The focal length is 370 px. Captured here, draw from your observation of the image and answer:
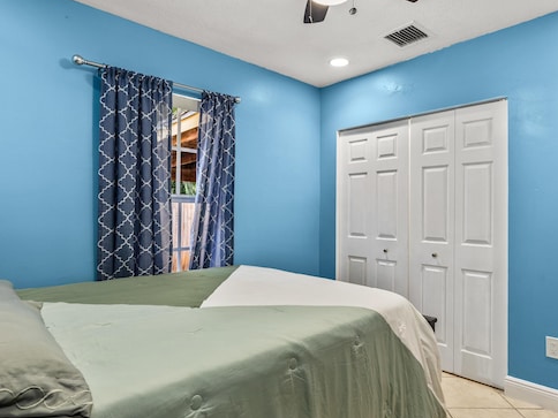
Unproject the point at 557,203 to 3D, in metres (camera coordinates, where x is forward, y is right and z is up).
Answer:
(2.23, 1.75, 0.04)

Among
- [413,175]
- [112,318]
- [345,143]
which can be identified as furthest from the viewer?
[345,143]

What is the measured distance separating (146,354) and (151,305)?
23.2 inches

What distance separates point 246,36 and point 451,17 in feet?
4.65

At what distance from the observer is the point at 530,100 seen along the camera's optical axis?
7.77 feet

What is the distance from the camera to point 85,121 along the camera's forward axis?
8.03ft

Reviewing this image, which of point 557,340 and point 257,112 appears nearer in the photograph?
point 557,340

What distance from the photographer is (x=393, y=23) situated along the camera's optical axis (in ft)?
8.24

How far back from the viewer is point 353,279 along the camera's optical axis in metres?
3.50

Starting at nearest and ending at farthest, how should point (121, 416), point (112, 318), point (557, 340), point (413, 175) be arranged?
point (121, 416)
point (112, 318)
point (557, 340)
point (413, 175)

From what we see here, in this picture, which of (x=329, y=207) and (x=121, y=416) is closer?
(x=121, y=416)

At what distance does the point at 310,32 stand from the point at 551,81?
1.62 metres

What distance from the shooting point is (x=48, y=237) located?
2.30m

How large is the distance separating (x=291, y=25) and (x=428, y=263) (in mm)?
2045

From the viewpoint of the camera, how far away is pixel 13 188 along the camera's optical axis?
2193mm

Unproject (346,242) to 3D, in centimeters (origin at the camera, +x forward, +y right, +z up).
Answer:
(358, 66, -32)

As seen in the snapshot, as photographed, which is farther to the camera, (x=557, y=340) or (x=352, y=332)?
(x=557, y=340)

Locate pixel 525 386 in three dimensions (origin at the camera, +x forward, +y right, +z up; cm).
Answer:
(231, 161, -116)

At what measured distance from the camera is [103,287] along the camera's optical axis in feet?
6.76

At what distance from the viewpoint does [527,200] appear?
236cm

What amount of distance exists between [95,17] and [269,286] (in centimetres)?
201

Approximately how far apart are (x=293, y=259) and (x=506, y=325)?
184 centimetres

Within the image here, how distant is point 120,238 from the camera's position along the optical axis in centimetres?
247
